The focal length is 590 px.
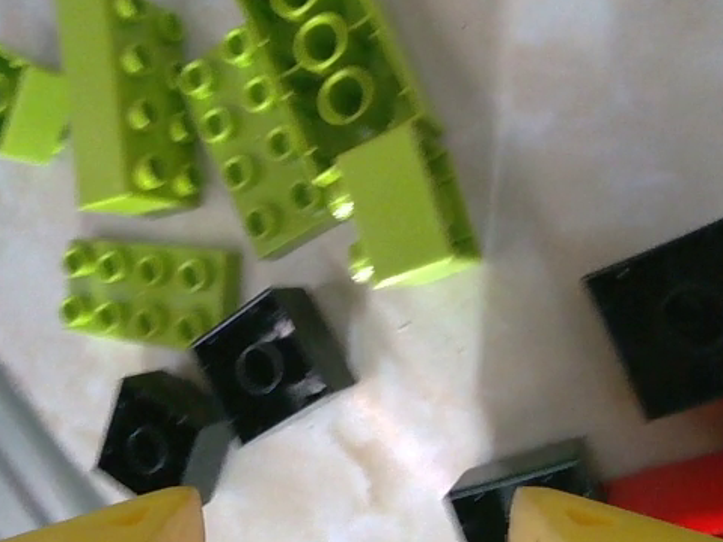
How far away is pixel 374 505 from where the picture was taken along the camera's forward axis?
16.4 cm

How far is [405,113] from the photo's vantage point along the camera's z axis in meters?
0.145

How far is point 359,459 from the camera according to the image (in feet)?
0.545

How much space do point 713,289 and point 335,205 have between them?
0.081m

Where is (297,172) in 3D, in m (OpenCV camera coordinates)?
(-0.018, -0.027, 0.165)

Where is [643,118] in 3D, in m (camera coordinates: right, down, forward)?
(0.065, -0.035, 0.139)

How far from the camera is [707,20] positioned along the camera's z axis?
5.28 inches

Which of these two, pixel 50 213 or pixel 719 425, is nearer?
pixel 719 425

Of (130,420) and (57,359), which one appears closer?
(130,420)

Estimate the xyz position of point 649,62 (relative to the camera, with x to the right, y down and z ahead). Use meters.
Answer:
(0.067, -0.048, 0.139)

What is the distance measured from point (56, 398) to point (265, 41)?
14.9 cm

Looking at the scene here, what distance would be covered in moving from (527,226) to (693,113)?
44mm

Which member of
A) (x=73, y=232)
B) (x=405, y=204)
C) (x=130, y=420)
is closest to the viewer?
(x=405, y=204)

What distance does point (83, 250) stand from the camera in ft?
0.631

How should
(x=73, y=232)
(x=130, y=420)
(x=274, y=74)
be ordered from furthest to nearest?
(x=73, y=232)
(x=130, y=420)
(x=274, y=74)

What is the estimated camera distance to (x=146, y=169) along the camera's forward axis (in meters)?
0.163

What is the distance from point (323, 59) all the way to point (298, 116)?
0.66 inches

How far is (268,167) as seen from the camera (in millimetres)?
167

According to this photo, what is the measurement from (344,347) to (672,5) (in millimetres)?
116

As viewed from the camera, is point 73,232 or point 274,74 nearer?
point 274,74

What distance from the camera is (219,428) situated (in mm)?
172

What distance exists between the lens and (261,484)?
0.179 m

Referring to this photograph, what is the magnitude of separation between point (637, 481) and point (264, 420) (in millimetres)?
91
